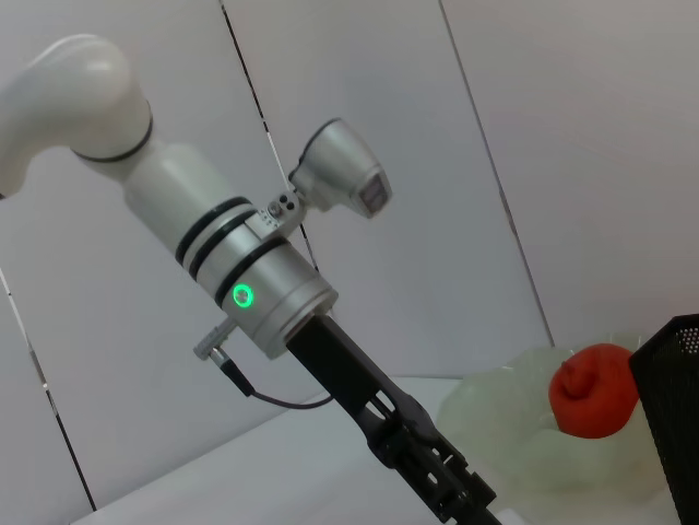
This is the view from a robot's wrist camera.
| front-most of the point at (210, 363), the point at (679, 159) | the point at (679, 159) |
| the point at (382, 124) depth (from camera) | 816 millimeters |
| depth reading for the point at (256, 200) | 994 millimeters |
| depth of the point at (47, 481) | 835 millimeters |
